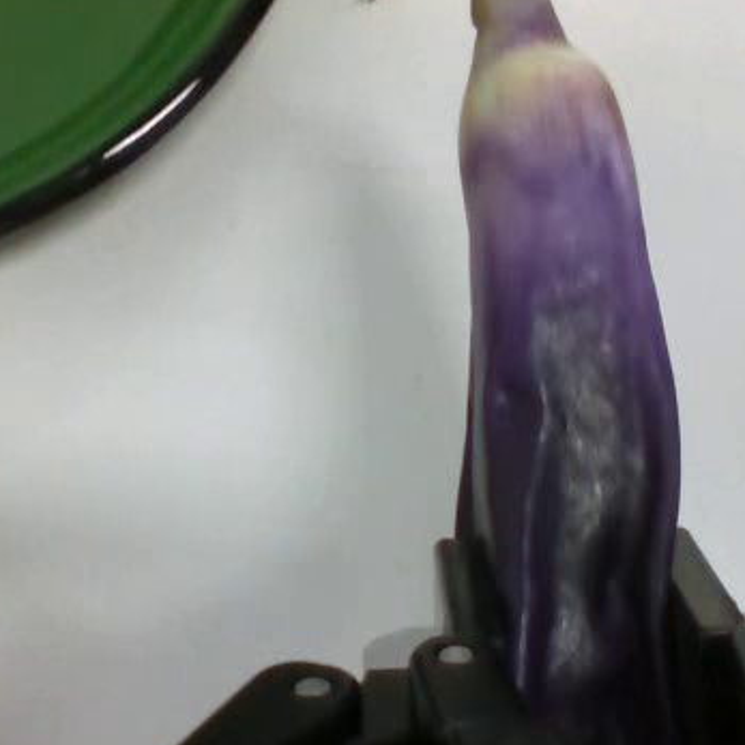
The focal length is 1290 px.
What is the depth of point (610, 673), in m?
0.167
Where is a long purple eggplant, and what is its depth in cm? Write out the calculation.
Pixel: (570, 454)
Endpoints: (472, 380), (671, 372)
Size in the image = sqrt((671 - 472)^2 + (380 - 372)^2) = 199 px
Real size: about 2.6 cm
Distance from the camera = focal length * real size / size in the image = 1290 * 2.6 / 199 = 16.9 cm
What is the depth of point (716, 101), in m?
0.271
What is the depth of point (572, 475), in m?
0.168
